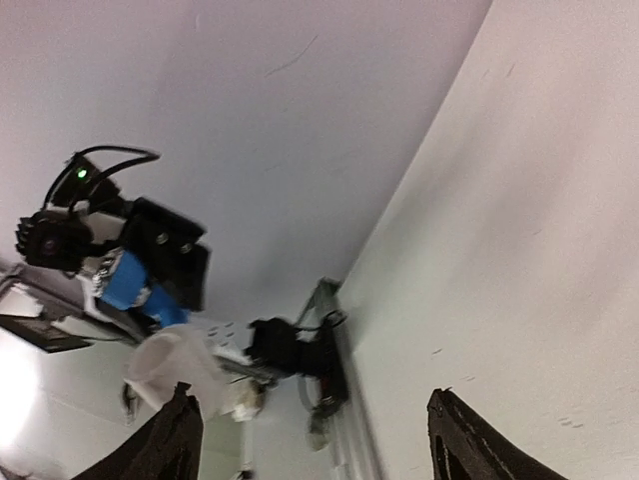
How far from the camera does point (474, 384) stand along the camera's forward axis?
30.1 centimetres

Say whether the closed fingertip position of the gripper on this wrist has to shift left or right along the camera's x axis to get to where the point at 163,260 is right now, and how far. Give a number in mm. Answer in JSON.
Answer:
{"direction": "left", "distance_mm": 107}

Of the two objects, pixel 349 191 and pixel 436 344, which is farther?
pixel 349 191

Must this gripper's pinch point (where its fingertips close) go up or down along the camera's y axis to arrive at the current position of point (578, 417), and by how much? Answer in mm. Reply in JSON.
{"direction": "down", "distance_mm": 83}

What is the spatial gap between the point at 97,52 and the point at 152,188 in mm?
287

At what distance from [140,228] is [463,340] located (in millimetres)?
334

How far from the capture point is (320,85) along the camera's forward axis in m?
0.55

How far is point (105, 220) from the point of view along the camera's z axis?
0.777 feet

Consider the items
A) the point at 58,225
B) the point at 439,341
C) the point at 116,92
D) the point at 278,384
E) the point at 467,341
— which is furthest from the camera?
the point at 278,384

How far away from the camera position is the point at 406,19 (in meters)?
0.51

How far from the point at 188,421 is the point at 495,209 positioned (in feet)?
1.26

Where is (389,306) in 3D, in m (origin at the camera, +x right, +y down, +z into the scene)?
(0.118, 0.100, 0.509)

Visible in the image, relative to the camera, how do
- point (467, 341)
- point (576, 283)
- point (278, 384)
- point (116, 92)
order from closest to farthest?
point (576, 283), point (467, 341), point (116, 92), point (278, 384)

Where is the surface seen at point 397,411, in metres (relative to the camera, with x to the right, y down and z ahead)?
(0.108, 0.216, 0.391)

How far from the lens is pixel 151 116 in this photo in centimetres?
54.8

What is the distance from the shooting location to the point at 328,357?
1.891 feet

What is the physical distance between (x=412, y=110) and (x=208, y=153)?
382 millimetres

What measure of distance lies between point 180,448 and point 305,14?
602mm

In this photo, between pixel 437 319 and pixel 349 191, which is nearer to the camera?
pixel 437 319

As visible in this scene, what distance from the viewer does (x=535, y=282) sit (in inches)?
10.95

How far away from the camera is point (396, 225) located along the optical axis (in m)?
0.58

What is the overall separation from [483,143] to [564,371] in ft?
1.04

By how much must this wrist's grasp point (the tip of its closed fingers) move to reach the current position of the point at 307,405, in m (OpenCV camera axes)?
(-0.013, 0.267, 0.521)

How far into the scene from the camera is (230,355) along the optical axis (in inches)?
20.41

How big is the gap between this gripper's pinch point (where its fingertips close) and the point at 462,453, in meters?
0.04

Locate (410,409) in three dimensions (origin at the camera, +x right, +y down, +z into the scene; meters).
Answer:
(0.119, 0.204, 0.372)

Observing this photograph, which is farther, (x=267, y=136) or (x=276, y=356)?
(x=267, y=136)
